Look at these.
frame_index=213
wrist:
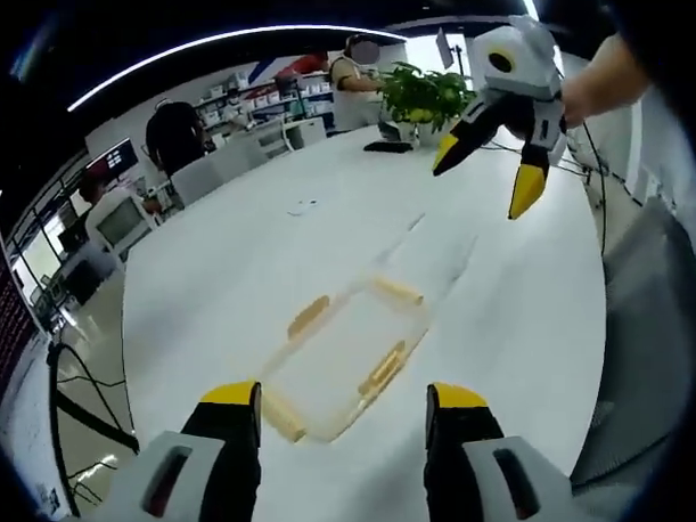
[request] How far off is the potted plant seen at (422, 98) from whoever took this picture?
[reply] Relative to the camera, the potted plant seen at (422, 98) sits at a depth of 638 mm.
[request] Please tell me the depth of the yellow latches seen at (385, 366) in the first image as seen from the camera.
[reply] The distance from the camera to the yellow latches seen at (385, 366) in the first image comes out to 185 mm.
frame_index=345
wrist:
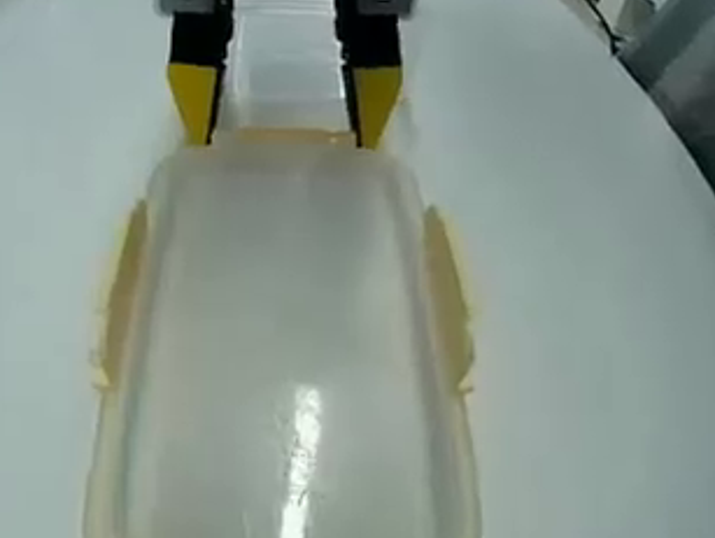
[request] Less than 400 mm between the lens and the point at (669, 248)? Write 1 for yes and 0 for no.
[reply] 1
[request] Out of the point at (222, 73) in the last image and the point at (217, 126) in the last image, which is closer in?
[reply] In the comparison between the point at (222, 73) in the last image and the point at (217, 126) in the last image, the closer to the camera is the point at (222, 73) in the last image.
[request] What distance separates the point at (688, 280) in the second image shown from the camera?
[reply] The estimated depth of the point at (688, 280) in the second image shown from the camera is 223 mm.
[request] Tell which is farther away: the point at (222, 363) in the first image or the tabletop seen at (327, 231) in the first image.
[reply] Given the point at (222, 363) in the first image and the tabletop seen at (327, 231) in the first image, the farther one from the lens is the tabletop seen at (327, 231) in the first image.
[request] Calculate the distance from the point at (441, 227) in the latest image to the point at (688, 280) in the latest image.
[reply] The point at (688, 280) in the latest image lies at a distance from the point at (441, 227) in the latest image of about 152 mm.
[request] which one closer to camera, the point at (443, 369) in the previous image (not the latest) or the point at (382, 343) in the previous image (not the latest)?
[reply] Of the point at (443, 369) in the previous image (not the latest) and the point at (382, 343) in the previous image (not the latest), the one in front from the camera's view is the point at (443, 369) in the previous image (not the latest).
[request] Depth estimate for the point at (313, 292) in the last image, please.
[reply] The z-distance from the camera to the point at (313, 292) in the last image is 159 mm.
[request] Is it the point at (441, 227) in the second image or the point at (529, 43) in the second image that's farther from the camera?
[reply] Between the point at (441, 227) in the second image and the point at (529, 43) in the second image, the one lying at greater depth is the point at (529, 43) in the second image.
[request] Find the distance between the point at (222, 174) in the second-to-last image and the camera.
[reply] The point at (222, 174) in the second-to-last image lies at roughly 922 mm from the camera.
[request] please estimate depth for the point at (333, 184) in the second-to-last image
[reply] The z-distance from the camera to the point at (333, 184) in the second-to-last image is 599 mm.
